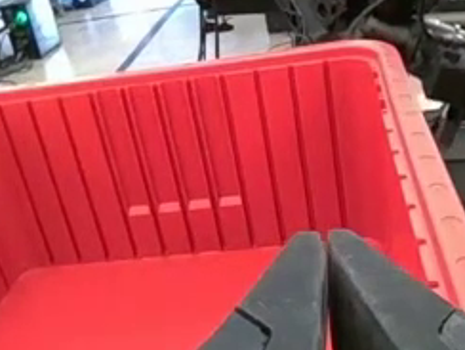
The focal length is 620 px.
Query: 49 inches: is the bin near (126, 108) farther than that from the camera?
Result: nope
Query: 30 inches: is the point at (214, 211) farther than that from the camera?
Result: nope
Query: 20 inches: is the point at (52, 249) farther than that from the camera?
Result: yep
